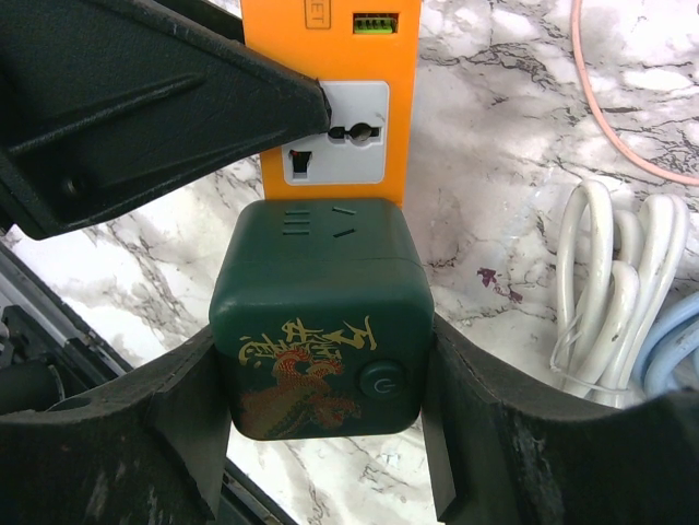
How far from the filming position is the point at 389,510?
0.833 ft

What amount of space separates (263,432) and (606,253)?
138 mm

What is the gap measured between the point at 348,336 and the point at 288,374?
2.0cm

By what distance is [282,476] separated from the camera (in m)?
0.289

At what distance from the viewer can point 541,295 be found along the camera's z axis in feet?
0.675

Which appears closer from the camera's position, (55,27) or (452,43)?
(55,27)

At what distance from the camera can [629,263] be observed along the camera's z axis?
161 millimetres

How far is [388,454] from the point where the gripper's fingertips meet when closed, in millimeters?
139

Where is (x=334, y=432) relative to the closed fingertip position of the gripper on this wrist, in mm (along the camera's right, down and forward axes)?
(0, 29, -24)

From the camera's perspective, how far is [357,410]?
0.396ft

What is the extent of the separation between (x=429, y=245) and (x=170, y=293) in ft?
0.672

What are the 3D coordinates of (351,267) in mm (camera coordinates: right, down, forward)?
(0, 0, 110)

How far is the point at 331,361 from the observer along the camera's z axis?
11.0 centimetres

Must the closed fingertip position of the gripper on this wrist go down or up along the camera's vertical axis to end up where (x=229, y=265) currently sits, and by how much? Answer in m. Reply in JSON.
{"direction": "up", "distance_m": 0.020}

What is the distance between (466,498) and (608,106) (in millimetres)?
177

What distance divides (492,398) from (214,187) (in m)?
0.261

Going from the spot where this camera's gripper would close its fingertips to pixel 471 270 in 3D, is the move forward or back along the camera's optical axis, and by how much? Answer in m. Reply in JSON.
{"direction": "forward", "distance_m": 0.071}

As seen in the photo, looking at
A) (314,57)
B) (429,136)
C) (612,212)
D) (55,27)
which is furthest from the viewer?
(429,136)

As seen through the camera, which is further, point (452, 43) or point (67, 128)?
point (452, 43)

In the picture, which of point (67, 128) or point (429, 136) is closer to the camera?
point (67, 128)

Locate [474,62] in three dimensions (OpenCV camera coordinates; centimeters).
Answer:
(6.0, -10.0, 21.1)

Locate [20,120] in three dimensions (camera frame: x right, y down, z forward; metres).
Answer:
(-0.081, -0.035, 0.103)

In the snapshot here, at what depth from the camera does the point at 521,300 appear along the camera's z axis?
0.690 ft

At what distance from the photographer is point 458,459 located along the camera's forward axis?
3.88 inches

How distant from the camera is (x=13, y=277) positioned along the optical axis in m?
0.429

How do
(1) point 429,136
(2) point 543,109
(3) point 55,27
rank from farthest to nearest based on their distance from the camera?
1. (1) point 429,136
2. (2) point 543,109
3. (3) point 55,27

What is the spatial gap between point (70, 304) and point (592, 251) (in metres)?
0.415
